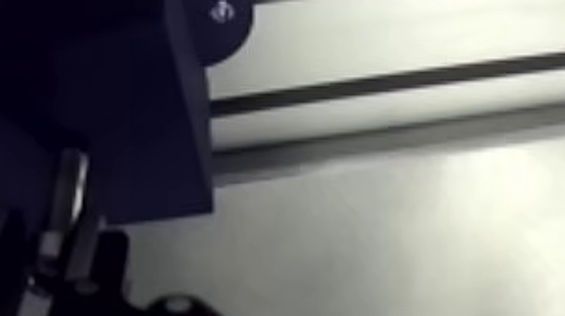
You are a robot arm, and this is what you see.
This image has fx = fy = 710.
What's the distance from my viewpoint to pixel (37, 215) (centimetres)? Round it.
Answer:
22
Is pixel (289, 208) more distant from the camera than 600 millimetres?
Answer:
Nope.
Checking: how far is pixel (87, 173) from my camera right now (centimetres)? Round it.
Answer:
20
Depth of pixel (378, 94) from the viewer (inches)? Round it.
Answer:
11
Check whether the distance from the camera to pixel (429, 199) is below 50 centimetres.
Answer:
Yep.
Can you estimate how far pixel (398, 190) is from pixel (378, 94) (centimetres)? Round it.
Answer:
5
